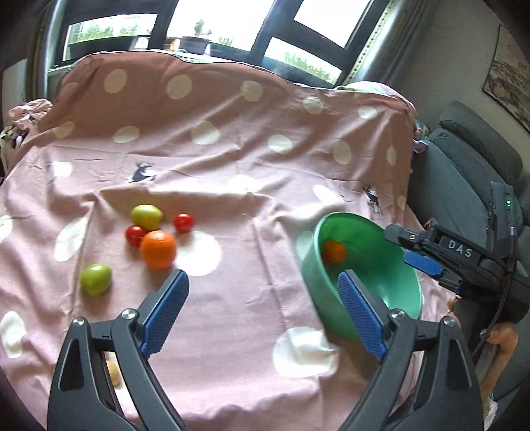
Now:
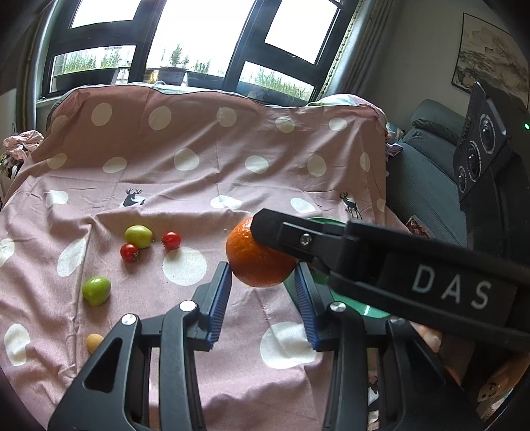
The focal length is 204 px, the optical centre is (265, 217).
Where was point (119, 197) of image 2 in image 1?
[128, 170]
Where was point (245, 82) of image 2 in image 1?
[270, 58]
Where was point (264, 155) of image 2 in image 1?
[288, 136]
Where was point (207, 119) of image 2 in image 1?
[230, 91]
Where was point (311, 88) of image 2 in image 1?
[339, 72]
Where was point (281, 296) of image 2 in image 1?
[301, 298]
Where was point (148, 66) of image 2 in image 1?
[169, 36]
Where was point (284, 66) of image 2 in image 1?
[312, 46]
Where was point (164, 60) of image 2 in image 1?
[186, 31]
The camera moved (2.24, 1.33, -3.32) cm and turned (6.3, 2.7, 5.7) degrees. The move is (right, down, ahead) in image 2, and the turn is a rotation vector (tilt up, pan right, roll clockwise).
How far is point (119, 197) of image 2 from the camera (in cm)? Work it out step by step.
In image 1: (128, 170)
Lens distortion: too large to triangulate
Depth: about 32.8 cm
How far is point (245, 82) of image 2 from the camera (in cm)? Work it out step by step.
In image 1: (270, 58)
Lens distortion: too large to triangulate
Depth: about 110.3 cm
